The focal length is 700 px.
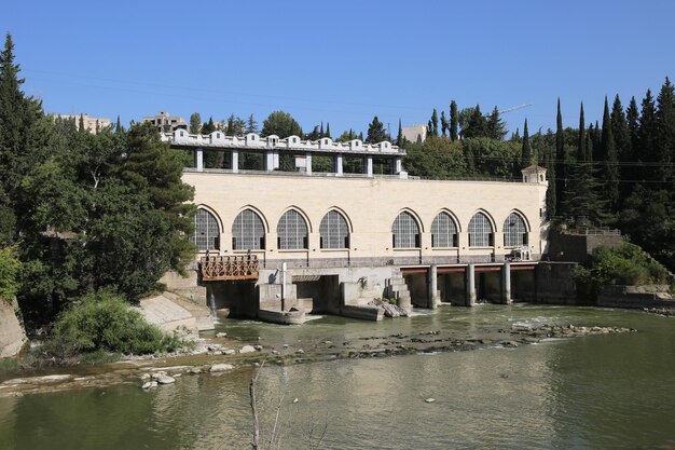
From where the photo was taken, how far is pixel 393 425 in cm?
1792

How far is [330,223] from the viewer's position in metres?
43.8

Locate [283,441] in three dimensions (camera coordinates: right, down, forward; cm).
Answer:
(-129, 513, 1645)

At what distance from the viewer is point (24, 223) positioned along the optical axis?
2975 centimetres

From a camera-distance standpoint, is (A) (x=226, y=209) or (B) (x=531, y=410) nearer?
(B) (x=531, y=410)

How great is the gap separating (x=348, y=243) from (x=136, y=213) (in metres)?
17.1

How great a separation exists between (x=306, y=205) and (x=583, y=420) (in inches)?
1044

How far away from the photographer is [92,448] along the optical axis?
1630 centimetres

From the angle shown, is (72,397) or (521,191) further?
(521,191)

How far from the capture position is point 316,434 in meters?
17.2

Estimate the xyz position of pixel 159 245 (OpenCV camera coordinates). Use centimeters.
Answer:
(-775, 89, 3020)

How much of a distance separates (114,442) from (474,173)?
6240cm

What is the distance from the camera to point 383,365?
25.3 m

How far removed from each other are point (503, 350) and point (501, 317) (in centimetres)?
1030

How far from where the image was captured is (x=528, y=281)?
4728cm

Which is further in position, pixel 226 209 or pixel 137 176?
pixel 226 209

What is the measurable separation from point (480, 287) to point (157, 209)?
24.3 m

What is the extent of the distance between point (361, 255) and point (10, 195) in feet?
70.8

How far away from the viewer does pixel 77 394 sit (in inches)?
811

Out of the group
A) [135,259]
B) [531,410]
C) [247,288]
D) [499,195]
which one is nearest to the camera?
[531,410]

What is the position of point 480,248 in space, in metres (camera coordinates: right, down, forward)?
(9.92, 1.65, 48.31)

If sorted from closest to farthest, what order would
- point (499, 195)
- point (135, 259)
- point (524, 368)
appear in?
1. point (524, 368)
2. point (135, 259)
3. point (499, 195)

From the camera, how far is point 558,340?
3072 centimetres
